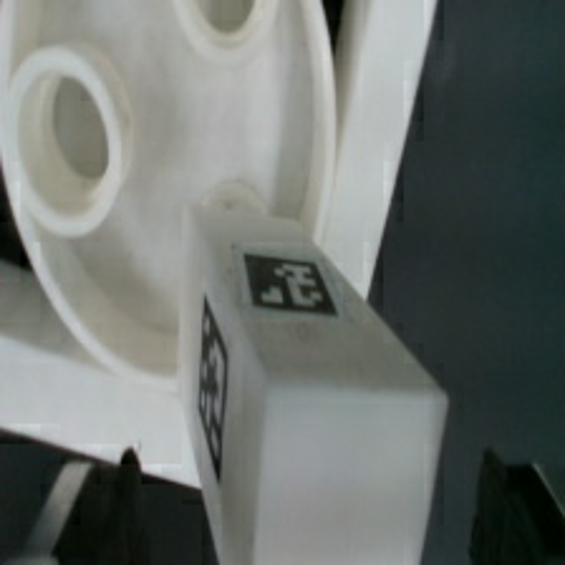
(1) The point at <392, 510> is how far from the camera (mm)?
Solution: 79 mm.
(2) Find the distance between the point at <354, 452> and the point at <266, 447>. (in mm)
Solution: 17 mm.
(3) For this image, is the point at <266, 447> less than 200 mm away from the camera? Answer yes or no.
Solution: Yes.
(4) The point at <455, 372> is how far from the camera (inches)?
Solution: 7.6 in.
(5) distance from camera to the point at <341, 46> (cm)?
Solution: 14.2 cm.
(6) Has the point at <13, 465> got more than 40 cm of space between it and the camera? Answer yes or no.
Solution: No.
